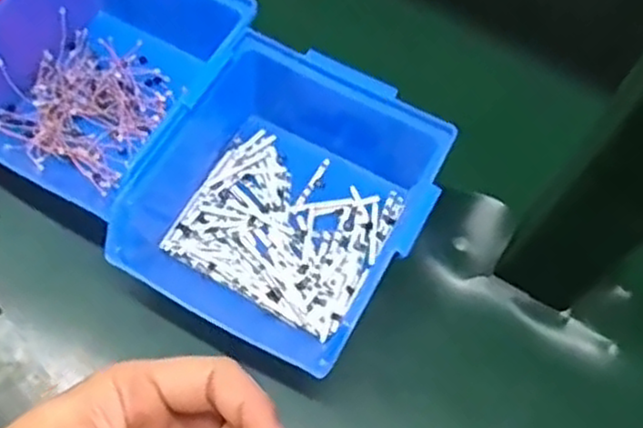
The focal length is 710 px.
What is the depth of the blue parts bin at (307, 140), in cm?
35.7
